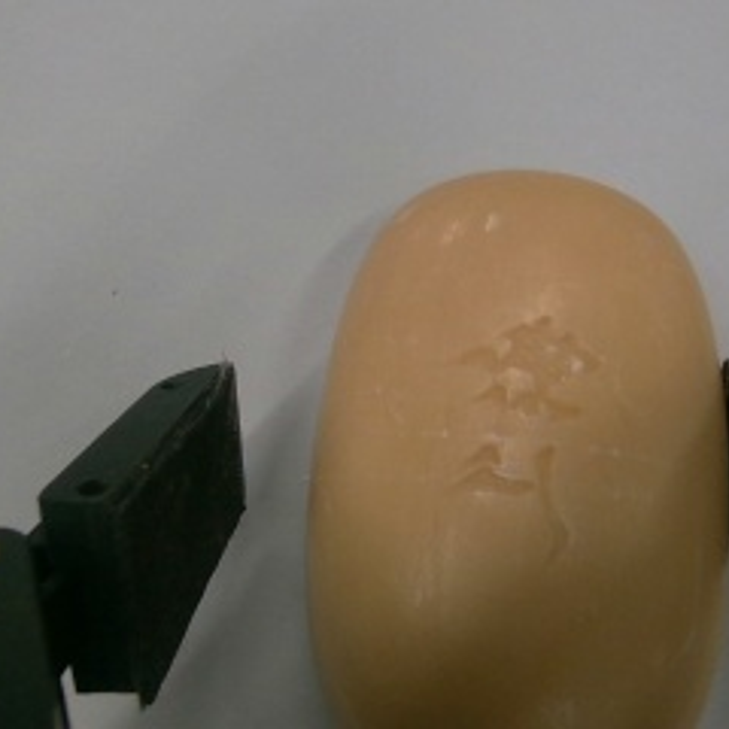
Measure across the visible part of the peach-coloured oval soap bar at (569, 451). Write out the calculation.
True size ≈ 5.3 cm
Edge pixels: (317, 451), (724, 451)
Apparent size = 724 - 317 = 407 px
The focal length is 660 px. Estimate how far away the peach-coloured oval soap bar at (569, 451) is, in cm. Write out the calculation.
Distance = focal length × true size / apparent size = 660 × 5.3 / 407 = 8.6 cm
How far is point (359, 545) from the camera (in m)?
0.085
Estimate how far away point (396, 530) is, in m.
0.083
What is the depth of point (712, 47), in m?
0.133
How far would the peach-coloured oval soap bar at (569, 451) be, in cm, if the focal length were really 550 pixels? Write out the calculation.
Distance = focal length × true size / apparent size = 550 × 5.3 / 407 = 7.2 cm
